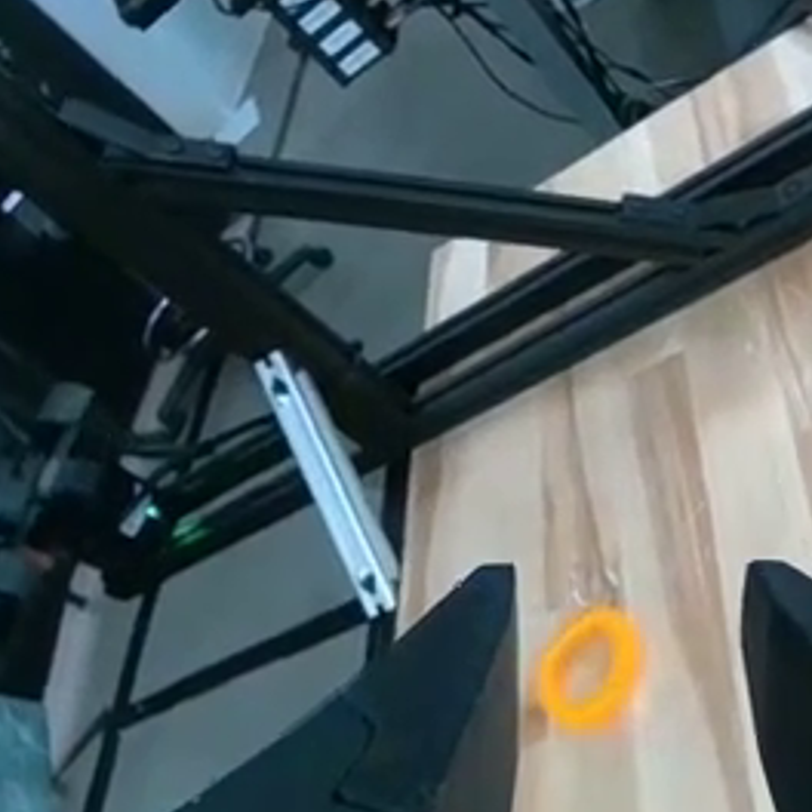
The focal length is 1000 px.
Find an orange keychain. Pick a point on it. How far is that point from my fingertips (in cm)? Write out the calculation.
Where the fingertips would meet: at (651, 614), depth ≈ 10.9 cm
Orange keychain: at (582, 715), depth ≈ 41.9 cm
Forward = object depth − fingertip depth = 41.9 − 10.9 = 31.0 cm
Right of the fingertips ≈ 0.1 cm
Down from the fingertips ≈ 9.5 cm
Distance = √(forward² + right² + down²) = √(31.0² + 0.1² + 9.5²) = 32.4 cm
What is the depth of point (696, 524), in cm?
44.1
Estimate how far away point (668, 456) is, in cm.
47.2
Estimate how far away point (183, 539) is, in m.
0.700
